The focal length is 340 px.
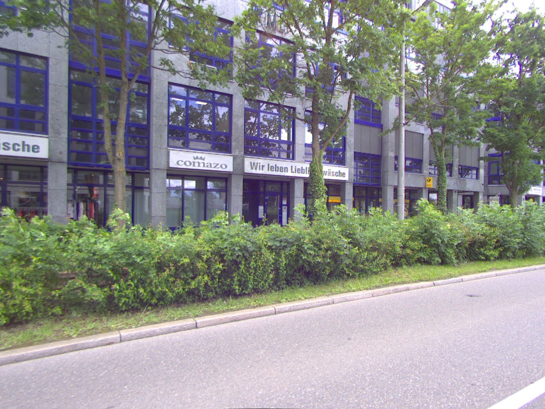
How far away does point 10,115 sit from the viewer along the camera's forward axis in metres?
11.7

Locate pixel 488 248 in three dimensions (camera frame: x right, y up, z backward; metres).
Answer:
(6.10, -1.20, -9.61)

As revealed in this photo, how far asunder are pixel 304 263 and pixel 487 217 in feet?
25.2

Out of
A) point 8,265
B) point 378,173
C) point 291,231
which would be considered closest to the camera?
point 8,265

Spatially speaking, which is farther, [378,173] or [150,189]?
[378,173]

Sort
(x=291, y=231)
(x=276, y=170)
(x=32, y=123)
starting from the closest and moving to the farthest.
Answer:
(x=291, y=231) → (x=32, y=123) → (x=276, y=170)

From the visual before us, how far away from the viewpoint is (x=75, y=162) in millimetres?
13267

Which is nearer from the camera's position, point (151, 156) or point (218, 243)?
point (218, 243)

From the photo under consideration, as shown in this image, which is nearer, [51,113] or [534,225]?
[534,225]

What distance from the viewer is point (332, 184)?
26.0 m

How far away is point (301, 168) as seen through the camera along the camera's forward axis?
18.3 m

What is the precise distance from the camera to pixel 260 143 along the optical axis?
17306 millimetres

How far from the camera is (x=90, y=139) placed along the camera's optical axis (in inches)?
532

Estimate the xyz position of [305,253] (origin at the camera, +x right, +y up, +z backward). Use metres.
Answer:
(0.60, -0.88, -6.21)

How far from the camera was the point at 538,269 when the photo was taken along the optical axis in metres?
9.02

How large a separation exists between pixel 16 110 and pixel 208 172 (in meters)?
8.27

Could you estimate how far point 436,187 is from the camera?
18.3 metres

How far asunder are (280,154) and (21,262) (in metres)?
14.5

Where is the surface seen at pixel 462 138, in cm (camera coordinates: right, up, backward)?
(1033, 345, -1854)

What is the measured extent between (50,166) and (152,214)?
410cm

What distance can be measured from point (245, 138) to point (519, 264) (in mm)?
12041

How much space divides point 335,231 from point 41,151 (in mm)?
11286

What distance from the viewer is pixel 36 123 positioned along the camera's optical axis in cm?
1216
